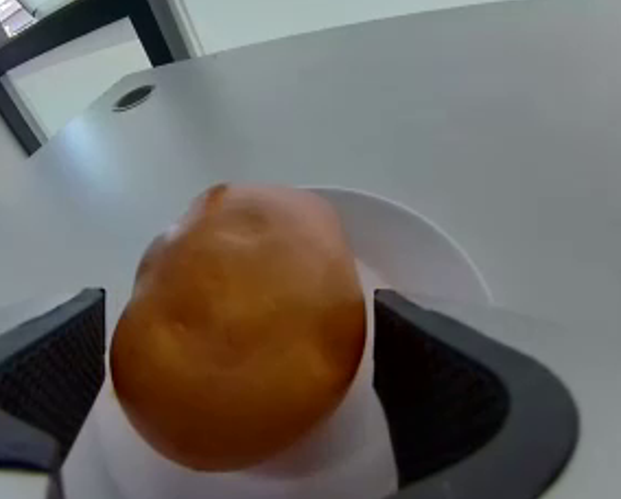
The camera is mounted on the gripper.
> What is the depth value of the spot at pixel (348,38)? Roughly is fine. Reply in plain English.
It's roughly 12 inches from the lens.
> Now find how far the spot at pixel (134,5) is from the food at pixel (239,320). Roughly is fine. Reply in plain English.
Around 32 inches, point to point.
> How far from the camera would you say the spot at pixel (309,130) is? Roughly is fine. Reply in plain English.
The camera is 8 inches from the spot at pixel (309,130).
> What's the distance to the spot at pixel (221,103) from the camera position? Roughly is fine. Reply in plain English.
Estimated at 10 inches.
